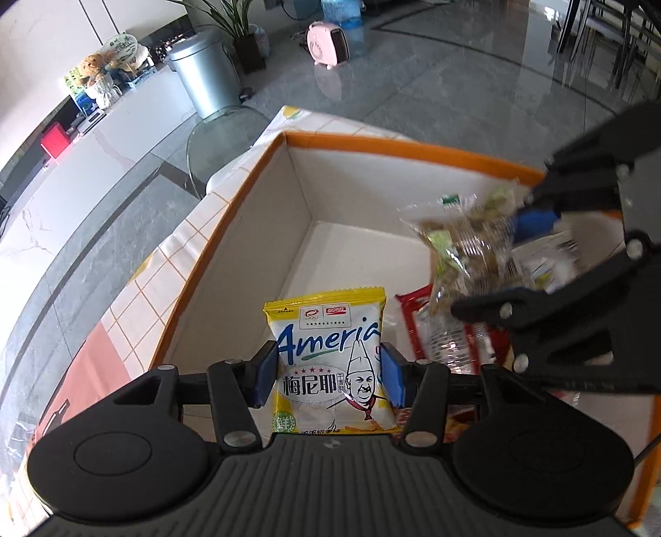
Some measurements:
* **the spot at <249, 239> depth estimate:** 0.213 m.
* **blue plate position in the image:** Not found.
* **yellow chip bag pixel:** <330, 363>
